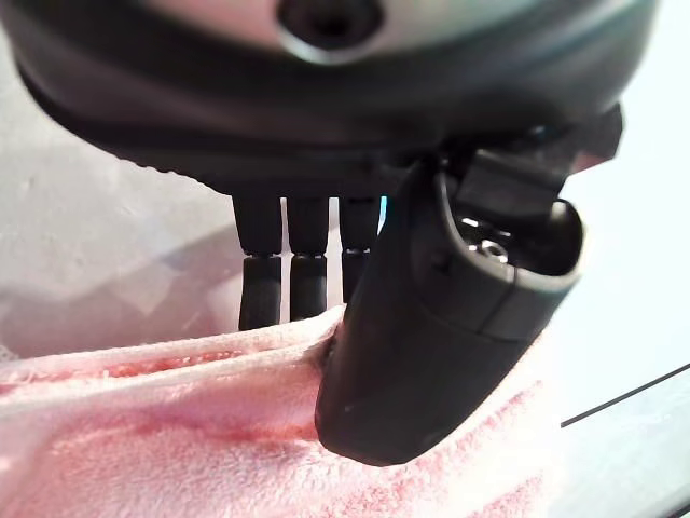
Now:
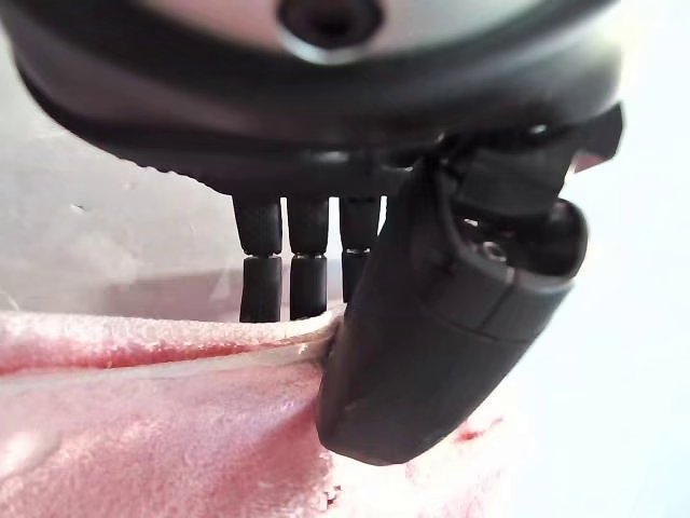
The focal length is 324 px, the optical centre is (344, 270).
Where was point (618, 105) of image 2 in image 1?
on the gripper
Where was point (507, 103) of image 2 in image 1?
on the gripper
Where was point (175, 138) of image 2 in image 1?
on the gripper
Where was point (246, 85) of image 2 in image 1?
on the gripper
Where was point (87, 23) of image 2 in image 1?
on the gripper
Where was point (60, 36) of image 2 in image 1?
on the gripper
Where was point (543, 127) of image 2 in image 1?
on the gripper
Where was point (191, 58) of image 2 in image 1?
on the gripper
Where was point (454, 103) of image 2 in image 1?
on the gripper
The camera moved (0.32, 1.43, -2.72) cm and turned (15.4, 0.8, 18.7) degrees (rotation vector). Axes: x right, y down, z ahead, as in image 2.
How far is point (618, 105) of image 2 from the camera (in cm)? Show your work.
In image 1: it moves with the camera, so can't triangulate
Depth ≈ 5.4 cm
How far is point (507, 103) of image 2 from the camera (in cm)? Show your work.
In image 1: it moves with the camera, so can't triangulate
Depth ≈ 5.0 cm
